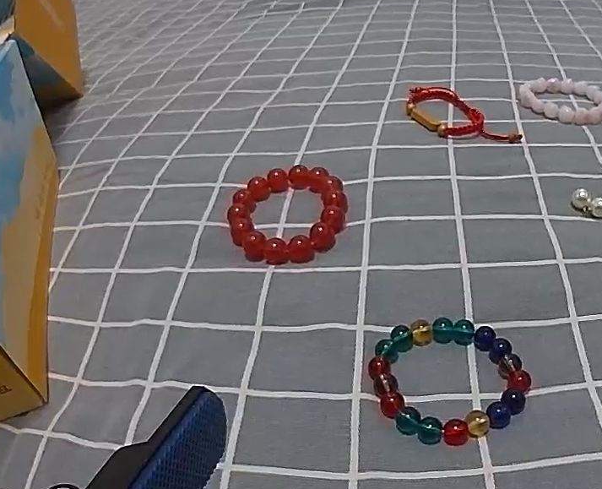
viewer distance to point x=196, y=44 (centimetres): 60.4
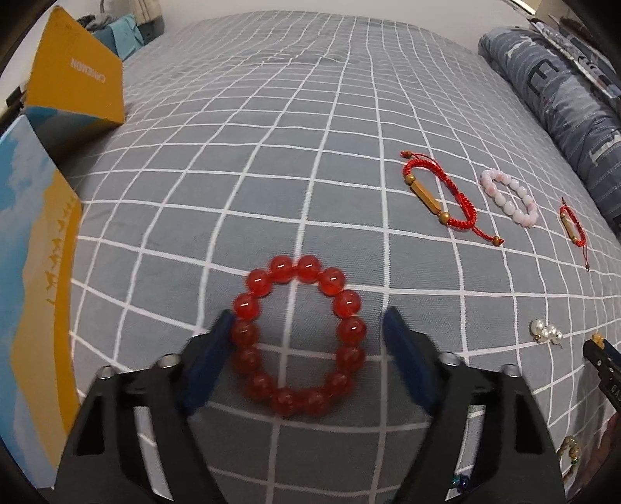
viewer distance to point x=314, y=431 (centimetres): 8.8
